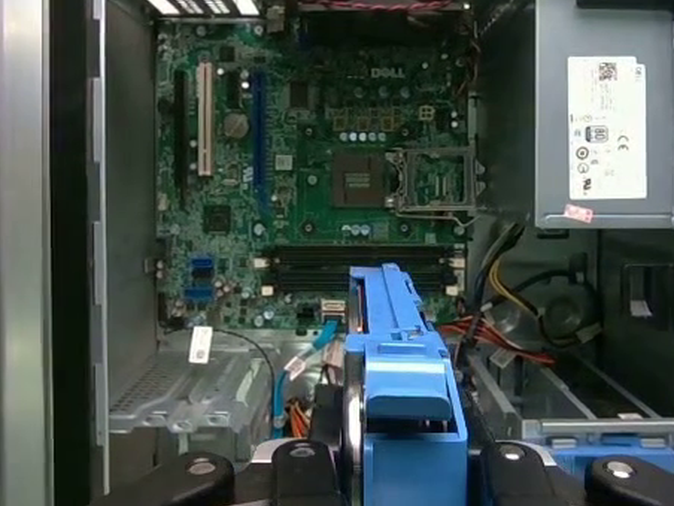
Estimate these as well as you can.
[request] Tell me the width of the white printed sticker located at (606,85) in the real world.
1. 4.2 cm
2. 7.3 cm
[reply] 1.
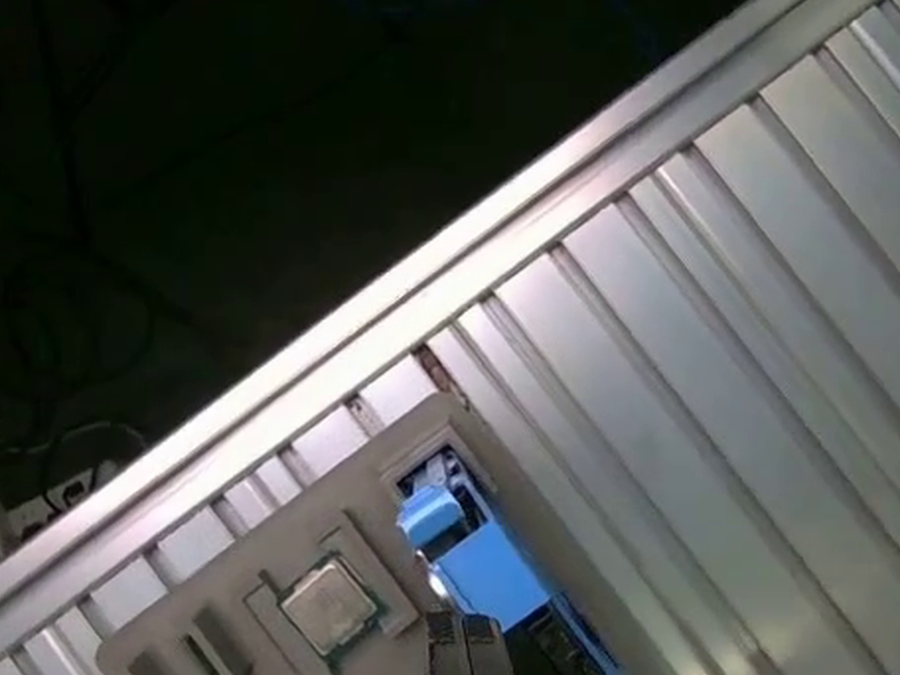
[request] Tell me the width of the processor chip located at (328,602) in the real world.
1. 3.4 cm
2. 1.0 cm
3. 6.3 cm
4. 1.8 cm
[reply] 1.
